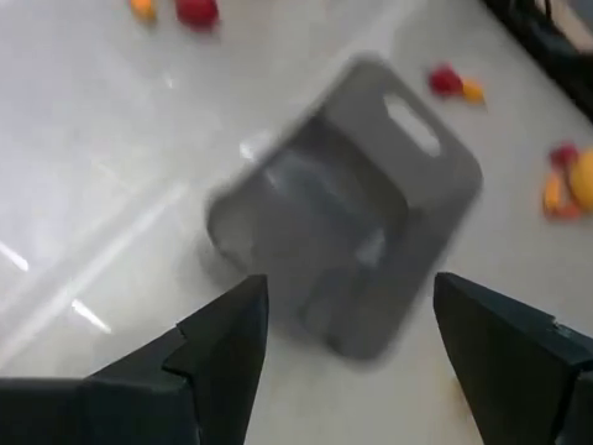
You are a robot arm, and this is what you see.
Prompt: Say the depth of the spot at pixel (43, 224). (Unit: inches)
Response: 10.3

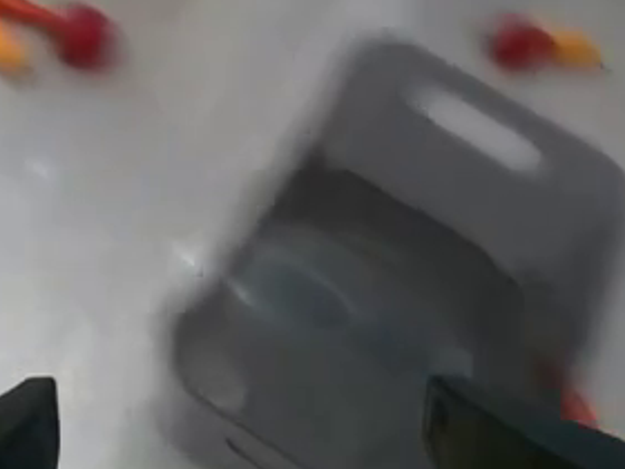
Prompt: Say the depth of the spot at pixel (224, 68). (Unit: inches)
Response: 16.1

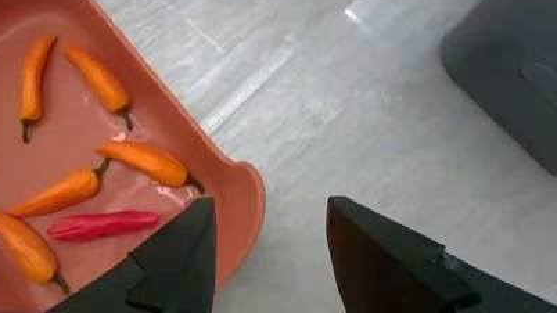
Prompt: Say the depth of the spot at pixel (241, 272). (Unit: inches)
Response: 10.2

